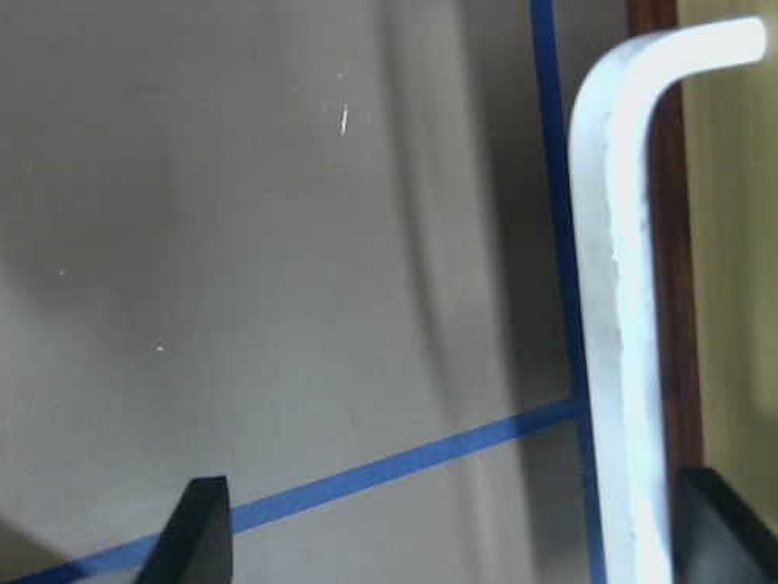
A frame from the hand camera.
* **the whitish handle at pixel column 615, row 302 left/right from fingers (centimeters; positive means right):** 3
